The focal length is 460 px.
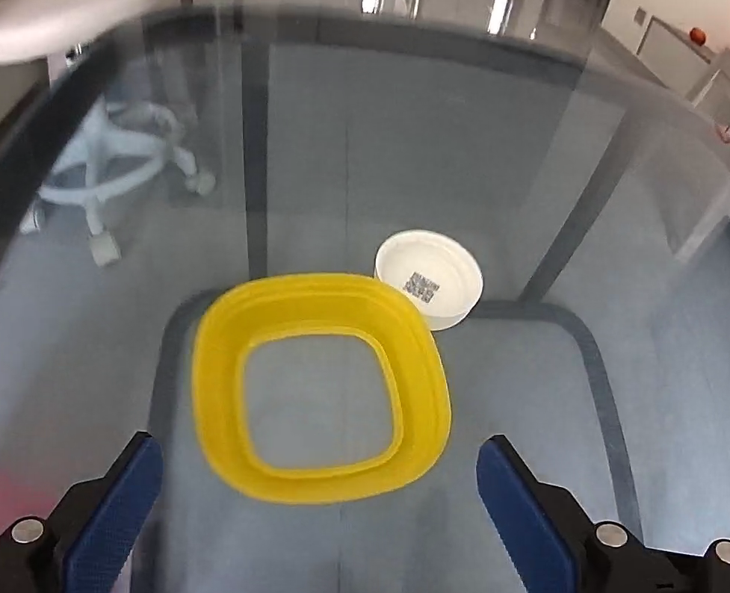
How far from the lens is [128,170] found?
0.215m

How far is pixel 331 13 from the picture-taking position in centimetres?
35.8

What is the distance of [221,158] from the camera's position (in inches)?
9.18

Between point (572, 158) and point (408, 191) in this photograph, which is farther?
point (572, 158)

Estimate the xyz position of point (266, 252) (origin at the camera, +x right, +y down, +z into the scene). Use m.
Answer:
(-0.043, -0.020, 0.197)

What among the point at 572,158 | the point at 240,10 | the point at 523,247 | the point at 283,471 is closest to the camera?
the point at 283,471

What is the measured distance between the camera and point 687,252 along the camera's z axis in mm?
265

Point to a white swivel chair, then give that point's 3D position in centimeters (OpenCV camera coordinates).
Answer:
[22, 4], at (-48.4, -44.4, 42.6)

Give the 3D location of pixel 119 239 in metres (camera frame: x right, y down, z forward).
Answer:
(-0.111, -0.027, 0.187)

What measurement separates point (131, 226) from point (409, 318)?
13.7cm

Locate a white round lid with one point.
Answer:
[430,276]

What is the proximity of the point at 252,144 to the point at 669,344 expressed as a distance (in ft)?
0.838

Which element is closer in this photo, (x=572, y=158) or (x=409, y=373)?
(x=409, y=373)

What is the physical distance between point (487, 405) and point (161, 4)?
0.628 meters

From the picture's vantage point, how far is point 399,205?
0.759ft

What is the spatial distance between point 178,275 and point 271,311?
0.203 ft

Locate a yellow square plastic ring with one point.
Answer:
[217,370]

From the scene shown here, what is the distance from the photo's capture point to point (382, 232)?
0.711 ft

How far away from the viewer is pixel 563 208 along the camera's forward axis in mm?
258

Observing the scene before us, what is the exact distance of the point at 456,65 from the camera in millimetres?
364

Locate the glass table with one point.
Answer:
(620, 235)
